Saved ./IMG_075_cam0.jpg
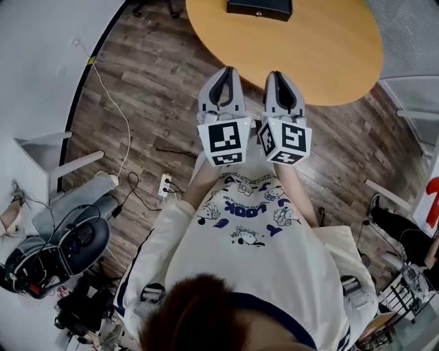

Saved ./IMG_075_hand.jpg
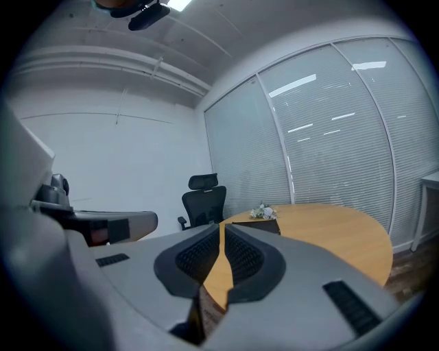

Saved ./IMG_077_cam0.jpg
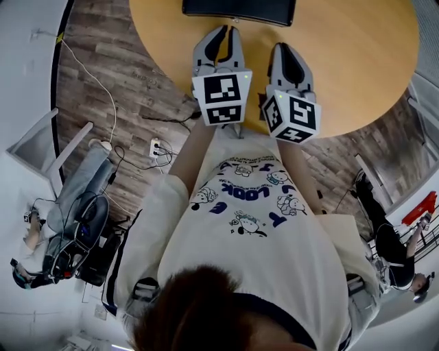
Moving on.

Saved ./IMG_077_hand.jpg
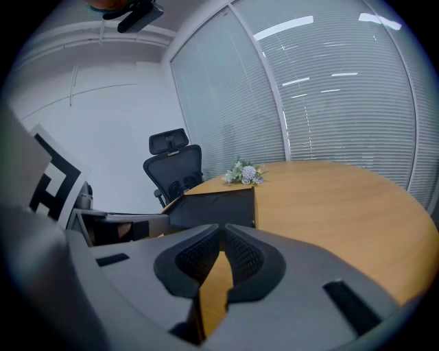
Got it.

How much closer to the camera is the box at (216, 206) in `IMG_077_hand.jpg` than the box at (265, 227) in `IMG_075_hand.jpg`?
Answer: 0.199 metres
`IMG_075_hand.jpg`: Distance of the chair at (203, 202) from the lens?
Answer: 1.064 metres
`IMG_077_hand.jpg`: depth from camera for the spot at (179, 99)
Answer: 1.113 metres
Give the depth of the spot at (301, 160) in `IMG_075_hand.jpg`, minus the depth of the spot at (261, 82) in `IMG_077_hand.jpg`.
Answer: 0.260 metres
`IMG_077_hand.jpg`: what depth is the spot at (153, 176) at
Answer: 0.739 metres
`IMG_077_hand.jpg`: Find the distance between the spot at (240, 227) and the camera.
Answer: 0.096 metres
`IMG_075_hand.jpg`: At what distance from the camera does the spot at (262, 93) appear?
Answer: 1.013 metres
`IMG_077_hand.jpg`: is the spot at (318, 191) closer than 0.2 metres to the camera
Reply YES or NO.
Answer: NO
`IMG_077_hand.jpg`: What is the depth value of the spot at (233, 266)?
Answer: 0.085 metres
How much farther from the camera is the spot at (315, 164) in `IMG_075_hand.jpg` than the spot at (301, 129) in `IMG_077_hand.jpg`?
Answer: 0.192 metres
